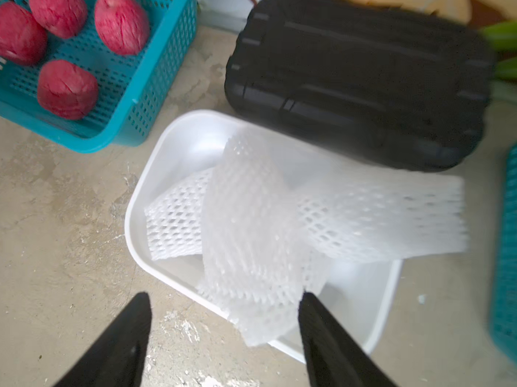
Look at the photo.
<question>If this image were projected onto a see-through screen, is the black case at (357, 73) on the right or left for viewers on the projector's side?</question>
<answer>right</answer>
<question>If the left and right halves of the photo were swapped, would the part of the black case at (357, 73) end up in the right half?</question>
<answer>no</answer>
